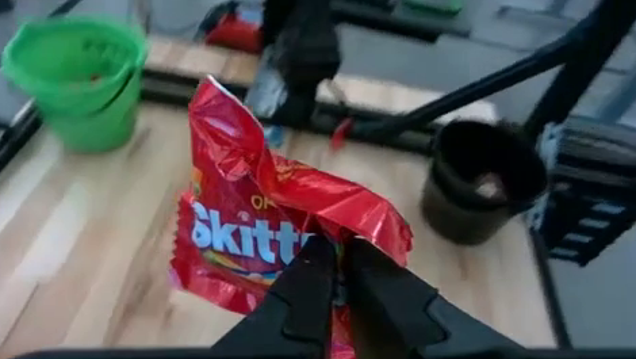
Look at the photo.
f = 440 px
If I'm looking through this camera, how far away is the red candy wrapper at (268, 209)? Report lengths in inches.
4.3 in
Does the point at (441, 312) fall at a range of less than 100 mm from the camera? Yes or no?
yes
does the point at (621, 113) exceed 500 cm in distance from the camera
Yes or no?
no
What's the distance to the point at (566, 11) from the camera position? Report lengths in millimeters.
3181 mm
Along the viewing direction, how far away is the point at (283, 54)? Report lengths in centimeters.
59.9 cm
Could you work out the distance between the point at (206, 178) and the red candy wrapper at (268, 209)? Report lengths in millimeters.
20 mm
